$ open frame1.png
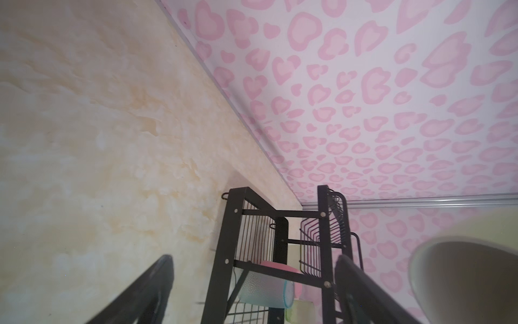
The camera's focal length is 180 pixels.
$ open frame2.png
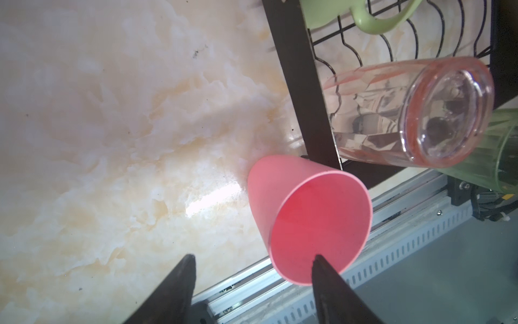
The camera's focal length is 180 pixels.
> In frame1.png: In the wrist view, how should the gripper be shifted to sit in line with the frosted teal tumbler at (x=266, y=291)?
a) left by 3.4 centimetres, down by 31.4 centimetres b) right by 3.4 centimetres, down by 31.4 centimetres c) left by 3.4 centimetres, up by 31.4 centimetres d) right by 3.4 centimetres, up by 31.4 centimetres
b
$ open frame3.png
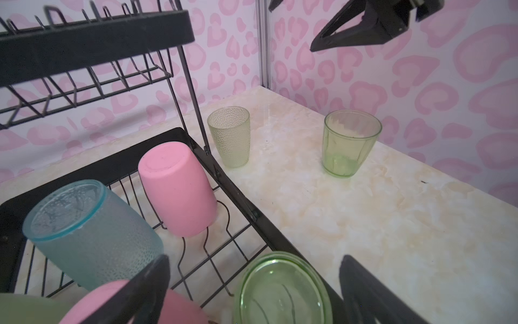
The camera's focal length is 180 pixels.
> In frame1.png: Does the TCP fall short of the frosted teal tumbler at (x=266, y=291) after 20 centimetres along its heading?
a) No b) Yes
a
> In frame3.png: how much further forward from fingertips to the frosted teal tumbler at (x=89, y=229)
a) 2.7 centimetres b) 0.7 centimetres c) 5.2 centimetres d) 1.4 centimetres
c
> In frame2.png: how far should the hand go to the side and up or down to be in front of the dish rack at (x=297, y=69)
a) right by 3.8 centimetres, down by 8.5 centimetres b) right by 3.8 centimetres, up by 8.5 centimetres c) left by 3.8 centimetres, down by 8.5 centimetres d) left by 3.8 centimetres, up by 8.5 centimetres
b
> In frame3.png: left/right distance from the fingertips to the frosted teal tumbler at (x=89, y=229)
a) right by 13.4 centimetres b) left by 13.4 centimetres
b
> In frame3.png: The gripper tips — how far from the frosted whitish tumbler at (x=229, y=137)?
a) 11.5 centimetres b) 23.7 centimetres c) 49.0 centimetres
b
